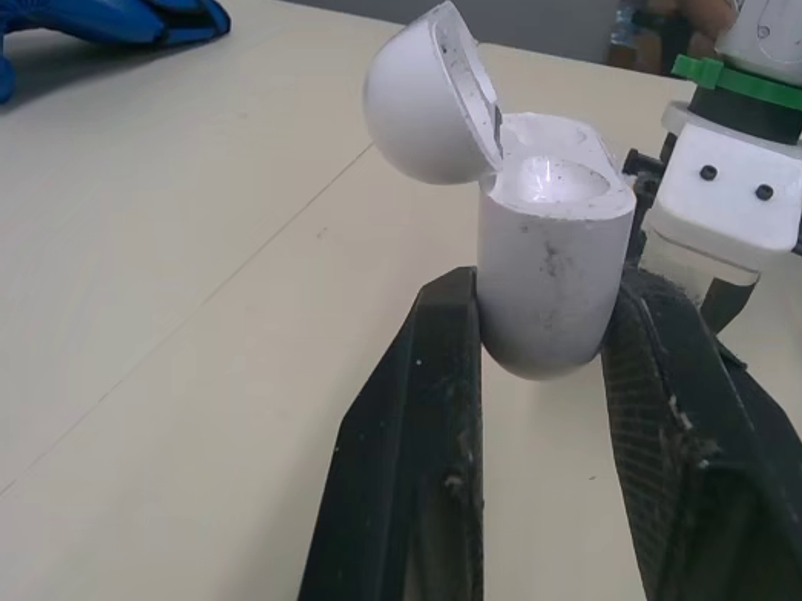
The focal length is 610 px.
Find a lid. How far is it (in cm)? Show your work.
Pixel: (431, 98)
Edge pixels: (401, 32), (460, 182)
Size in pixels = sqrt((460 - 401)^2 + (182 - 32)^2) = 161 px
Real size: about 2.0 cm
Distance from the camera = focal length * real size / size in pixels = 610 * 2.0 / 161 = 7.6 cm
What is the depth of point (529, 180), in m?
0.078
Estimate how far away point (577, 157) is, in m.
0.082
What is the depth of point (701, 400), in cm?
6.3
